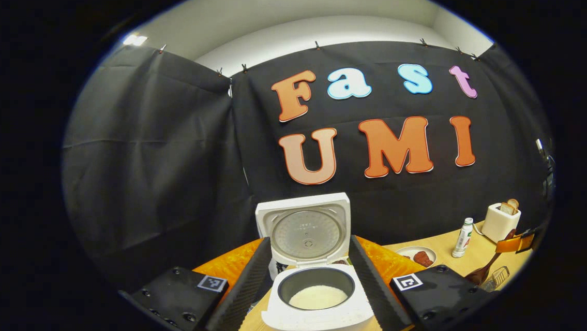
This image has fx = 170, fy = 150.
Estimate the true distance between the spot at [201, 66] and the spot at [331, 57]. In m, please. 0.872 m
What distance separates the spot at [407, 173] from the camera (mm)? 665 mm
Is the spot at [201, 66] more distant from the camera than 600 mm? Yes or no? yes
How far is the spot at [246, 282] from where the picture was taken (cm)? 7.4 cm
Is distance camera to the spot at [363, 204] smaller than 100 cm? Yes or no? yes
